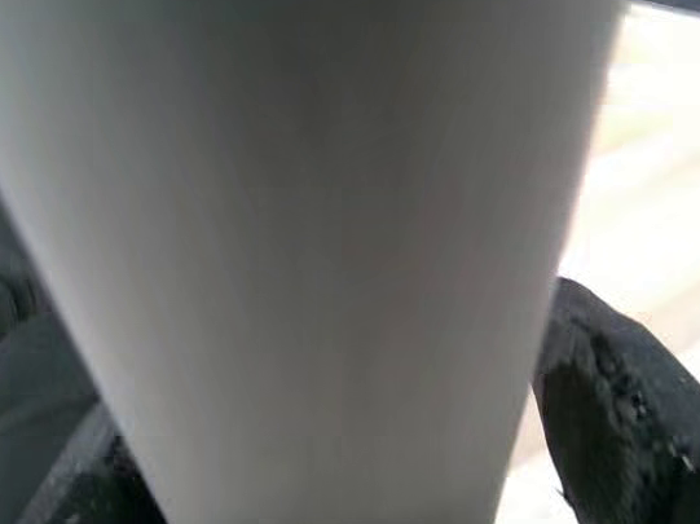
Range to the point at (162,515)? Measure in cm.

6.4 centimetres or so.

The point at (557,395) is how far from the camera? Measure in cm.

Approximately 7.3 centimetres.

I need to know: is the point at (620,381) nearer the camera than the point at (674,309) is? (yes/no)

yes

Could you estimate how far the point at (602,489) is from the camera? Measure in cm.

Maybe 6.4 centimetres.

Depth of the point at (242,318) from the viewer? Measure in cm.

The depth is 5.1 centimetres.

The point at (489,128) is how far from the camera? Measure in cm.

The depth is 4.5 centimetres.

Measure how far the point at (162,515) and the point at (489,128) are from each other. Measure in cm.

I get 5.7 centimetres.

